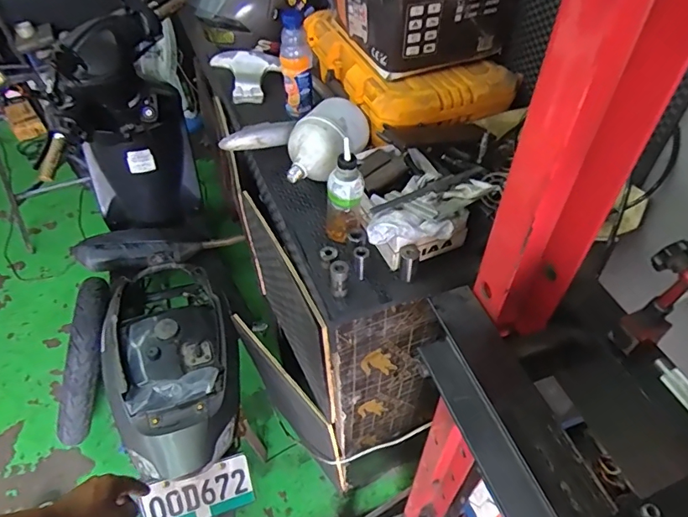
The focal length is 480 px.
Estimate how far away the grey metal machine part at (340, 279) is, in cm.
72.6
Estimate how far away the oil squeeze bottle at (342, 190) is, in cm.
75.9
